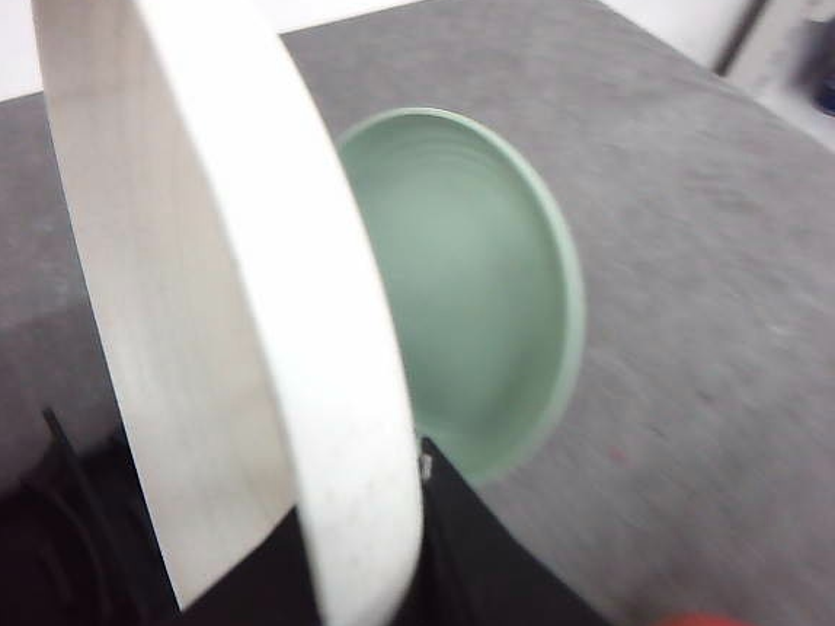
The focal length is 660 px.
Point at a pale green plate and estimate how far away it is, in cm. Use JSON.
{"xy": [474, 248], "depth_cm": 33.7}
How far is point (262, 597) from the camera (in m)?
0.076
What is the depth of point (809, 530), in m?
0.410
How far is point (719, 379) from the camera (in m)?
0.476
